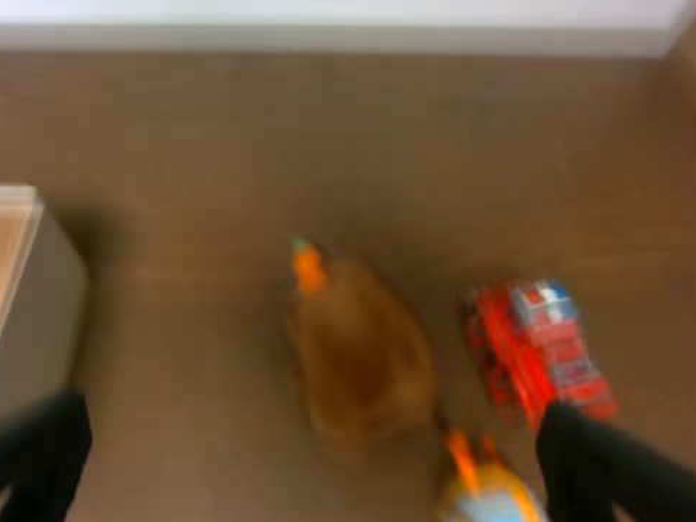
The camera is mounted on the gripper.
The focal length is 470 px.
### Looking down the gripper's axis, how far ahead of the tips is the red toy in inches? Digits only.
7

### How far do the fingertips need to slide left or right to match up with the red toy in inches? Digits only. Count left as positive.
-6

